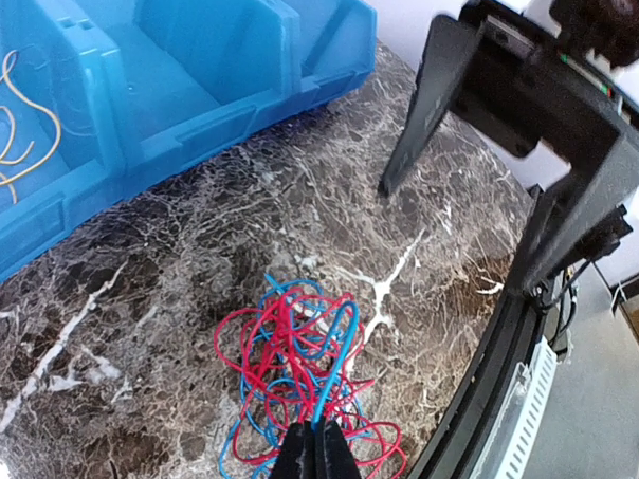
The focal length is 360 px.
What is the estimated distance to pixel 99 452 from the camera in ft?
0.486

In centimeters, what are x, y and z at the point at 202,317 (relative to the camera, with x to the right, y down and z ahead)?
(-7.3, 4.9, 21.7)

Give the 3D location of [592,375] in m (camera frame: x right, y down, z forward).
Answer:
(0.401, 0.196, 0.399)

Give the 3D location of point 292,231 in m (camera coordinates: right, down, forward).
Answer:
(-0.021, -0.007, 0.283)

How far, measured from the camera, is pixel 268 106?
26.1 centimetres

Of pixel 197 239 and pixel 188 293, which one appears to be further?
pixel 197 239

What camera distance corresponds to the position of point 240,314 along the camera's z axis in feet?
0.755

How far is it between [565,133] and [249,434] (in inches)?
9.36

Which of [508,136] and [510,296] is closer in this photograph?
[508,136]

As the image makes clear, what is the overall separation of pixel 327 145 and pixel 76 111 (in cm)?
24.3

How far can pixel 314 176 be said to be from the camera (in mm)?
325

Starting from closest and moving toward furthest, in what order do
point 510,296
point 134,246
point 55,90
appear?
point 55,90
point 134,246
point 510,296

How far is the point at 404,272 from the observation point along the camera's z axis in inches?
12.55

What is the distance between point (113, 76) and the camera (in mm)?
149

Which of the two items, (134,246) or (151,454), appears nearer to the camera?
(151,454)

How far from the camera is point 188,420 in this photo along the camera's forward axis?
182 mm

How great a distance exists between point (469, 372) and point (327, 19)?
15.59 inches

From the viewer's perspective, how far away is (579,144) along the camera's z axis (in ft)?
0.460

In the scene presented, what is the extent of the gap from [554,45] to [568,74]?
0.015m

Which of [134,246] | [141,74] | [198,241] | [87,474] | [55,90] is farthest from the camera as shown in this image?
[141,74]

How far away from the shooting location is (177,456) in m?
0.168

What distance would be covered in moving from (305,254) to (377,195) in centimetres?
11.5

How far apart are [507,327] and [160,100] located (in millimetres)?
413
